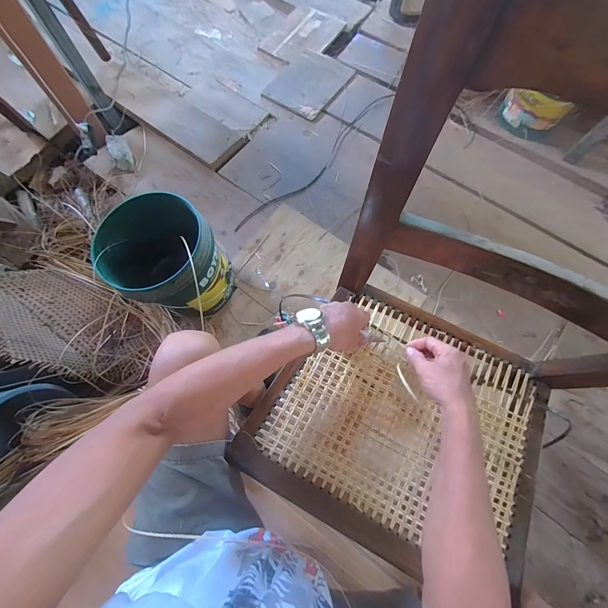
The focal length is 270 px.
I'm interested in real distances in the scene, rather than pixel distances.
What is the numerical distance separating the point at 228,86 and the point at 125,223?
0.999 metres

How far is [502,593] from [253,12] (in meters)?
2.300

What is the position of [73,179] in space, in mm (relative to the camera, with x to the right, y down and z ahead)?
(-1029, -556, 1220)

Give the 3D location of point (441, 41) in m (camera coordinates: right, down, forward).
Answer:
(0.094, -0.179, 0.187)

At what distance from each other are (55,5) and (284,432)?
1703 millimetres

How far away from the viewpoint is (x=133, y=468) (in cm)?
24.4

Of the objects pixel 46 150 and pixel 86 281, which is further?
pixel 46 150

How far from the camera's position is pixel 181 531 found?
38.3 centimetres

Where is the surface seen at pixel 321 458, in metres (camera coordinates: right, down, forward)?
(0.028, 0.255, 0.450)

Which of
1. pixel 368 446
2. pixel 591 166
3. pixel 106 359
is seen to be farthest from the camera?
pixel 591 166

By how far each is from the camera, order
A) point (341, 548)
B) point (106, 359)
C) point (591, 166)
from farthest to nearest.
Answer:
1. point (591, 166)
2. point (106, 359)
3. point (341, 548)

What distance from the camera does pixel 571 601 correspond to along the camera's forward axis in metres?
0.724

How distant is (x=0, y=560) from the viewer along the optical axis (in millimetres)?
167

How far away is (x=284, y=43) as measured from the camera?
139.3 cm

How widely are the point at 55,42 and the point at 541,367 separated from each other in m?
1.766

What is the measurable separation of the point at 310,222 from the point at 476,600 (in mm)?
1018

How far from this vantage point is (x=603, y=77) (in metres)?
0.177

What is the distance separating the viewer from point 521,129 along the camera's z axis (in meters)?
1.169

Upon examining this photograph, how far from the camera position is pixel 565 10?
6.21 inches

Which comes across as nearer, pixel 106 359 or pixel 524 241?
pixel 106 359

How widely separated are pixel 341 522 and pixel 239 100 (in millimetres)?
1584

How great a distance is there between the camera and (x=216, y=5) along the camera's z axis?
1.510 metres

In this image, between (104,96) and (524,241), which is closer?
(524,241)
